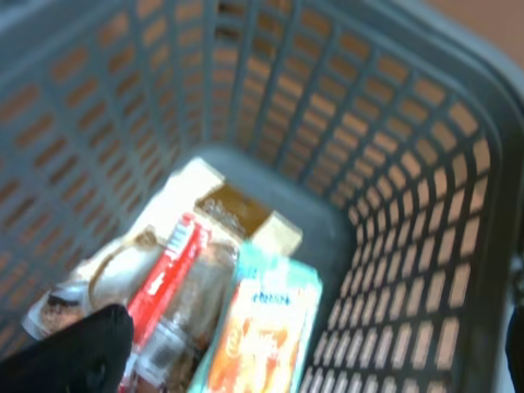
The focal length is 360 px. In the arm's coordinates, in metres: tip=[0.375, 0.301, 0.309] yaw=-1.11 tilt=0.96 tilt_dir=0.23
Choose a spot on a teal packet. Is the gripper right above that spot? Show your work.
Teal packet: pixel (251, 364)
Going straight down, the gripper lands at: (237, 353)
Offset right in the picture ~ 0.009 m
Offset up in the picture ~ -0.006 m
Picture right, in the arm's axes = (cos(yaw), sin(yaw)) = (cos(-1.11), sin(-1.11)) = (0.445, -0.896)
Picture up, in the arm's axes = (-sin(yaw), cos(yaw)) = (0.896, 0.445)
Move = offset right * picture right + offset up * picture up = 0.009 * (0.445, -0.896) + (-0.006) * (0.896, 0.445) = (-0.001, -0.011) m
New position = tip + move = (0.375, 0.301) + (-0.001, -0.011) = (0.374, 0.290) m
Length of the move = sqrt((-0.001)**2 + (-0.011)**2) = 0.011 m
Lined up (within 0.02 m)? 0.011 < 0.02, so yes
